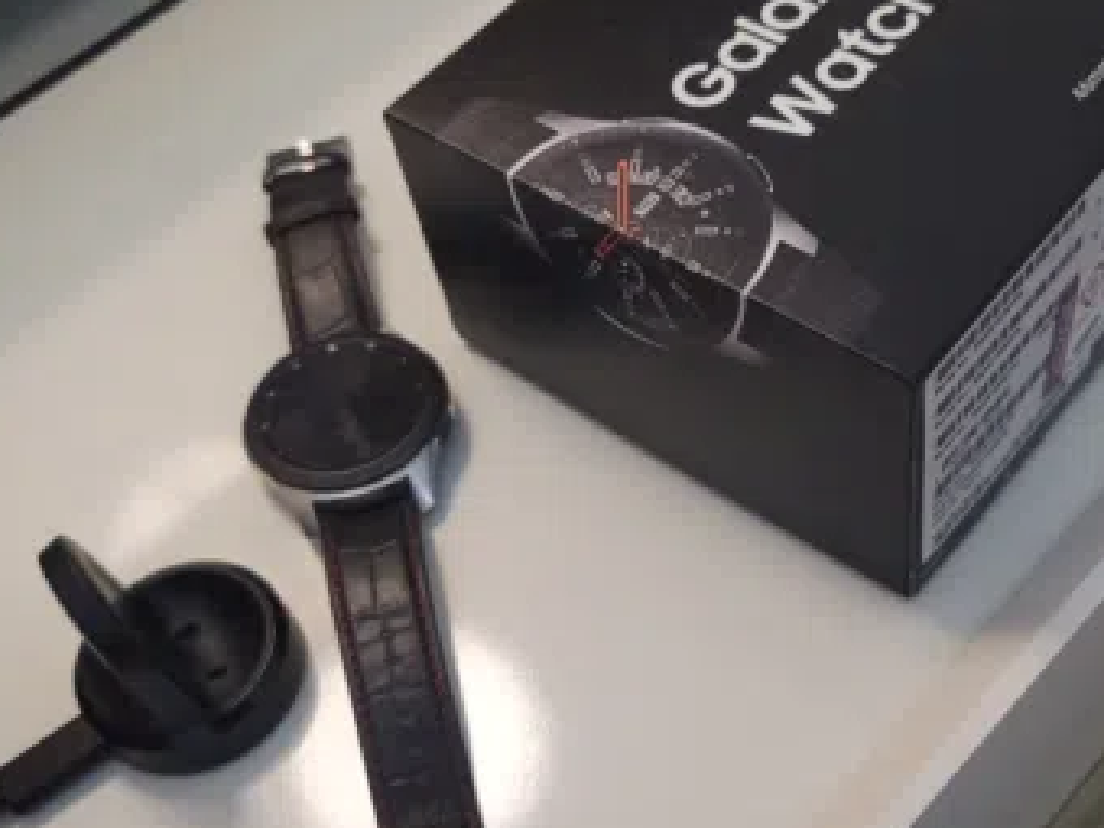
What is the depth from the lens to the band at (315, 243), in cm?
37.2
